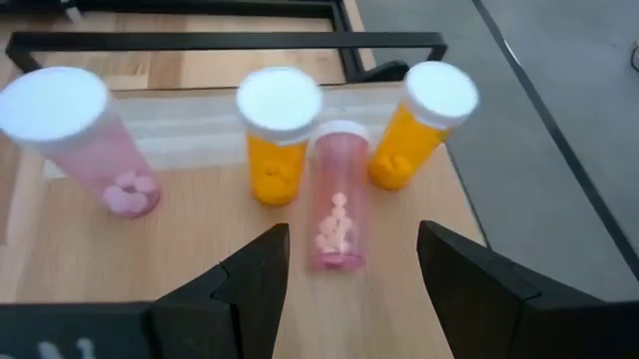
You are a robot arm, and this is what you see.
> To push the pink medicine bottle at (58, 118) off the farther of the photo's left and right edges, which side of it do I poke, left or right?
Left.
> Scanning the photo from right to left, which object comes up first: the white cap at (278, 91) or the pink medicine bottle at (58, 118)?
The white cap.
